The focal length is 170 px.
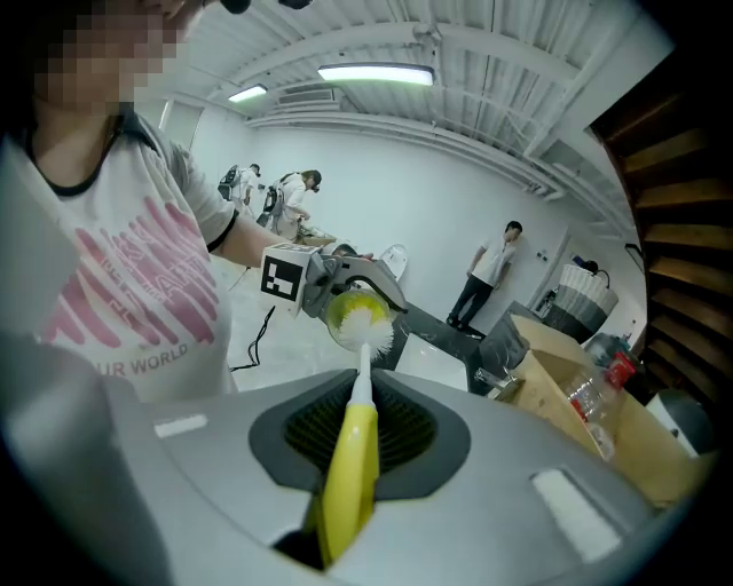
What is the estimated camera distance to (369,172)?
234.0cm

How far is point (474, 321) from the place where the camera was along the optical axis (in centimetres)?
223.3

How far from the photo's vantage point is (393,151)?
214.8 centimetres

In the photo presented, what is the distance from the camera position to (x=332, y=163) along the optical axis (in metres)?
2.49

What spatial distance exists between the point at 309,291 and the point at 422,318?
760 millimetres

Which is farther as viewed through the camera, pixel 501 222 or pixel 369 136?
pixel 369 136

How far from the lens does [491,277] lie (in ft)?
6.54

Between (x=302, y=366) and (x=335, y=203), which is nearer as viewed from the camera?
(x=302, y=366)

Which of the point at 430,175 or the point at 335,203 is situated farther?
the point at 335,203

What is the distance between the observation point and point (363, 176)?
7.833 feet

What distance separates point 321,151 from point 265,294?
333.5cm

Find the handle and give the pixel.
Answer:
(349, 468)

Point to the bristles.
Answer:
(363,326)

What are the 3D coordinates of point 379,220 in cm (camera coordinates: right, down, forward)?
(18.3, -95.3, 244.7)

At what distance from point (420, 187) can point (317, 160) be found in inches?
72.50

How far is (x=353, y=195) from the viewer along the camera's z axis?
2.50m

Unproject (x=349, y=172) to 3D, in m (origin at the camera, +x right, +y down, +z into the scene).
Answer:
(-0.272, -1.782, 2.440)

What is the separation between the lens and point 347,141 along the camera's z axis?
2324 mm

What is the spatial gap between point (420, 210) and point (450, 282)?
1077mm
